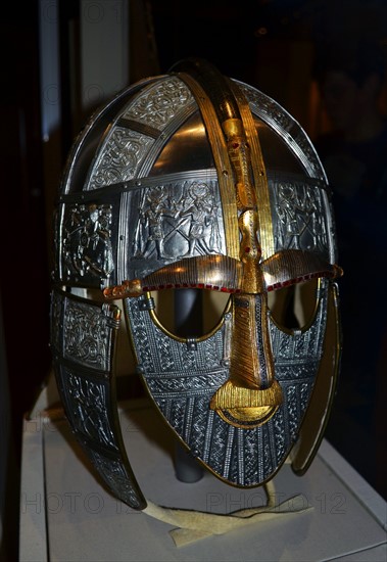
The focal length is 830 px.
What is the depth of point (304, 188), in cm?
55.0
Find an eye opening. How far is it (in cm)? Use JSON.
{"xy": [189, 312], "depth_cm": 61.9}
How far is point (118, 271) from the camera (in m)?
0.522
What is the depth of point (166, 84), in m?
0.563
